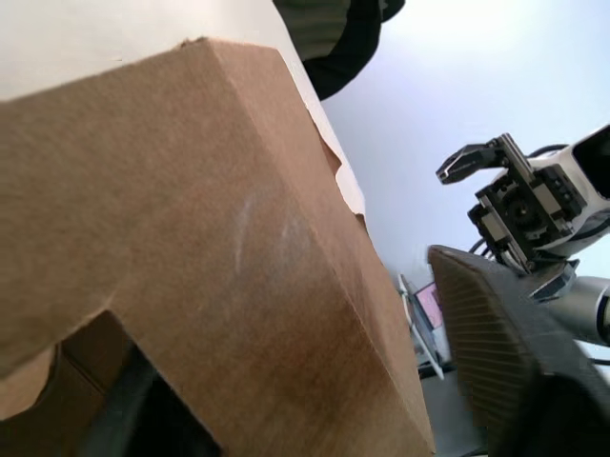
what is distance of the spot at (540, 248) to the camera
around 22.4 centimeters
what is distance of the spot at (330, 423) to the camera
around 6.1 centimeters
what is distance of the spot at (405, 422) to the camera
around 7.9 centimeters
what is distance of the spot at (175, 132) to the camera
around 5.3 centimeters
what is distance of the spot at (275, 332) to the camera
around 5.7 centimeters
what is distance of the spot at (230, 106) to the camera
around 5.5 centimeters
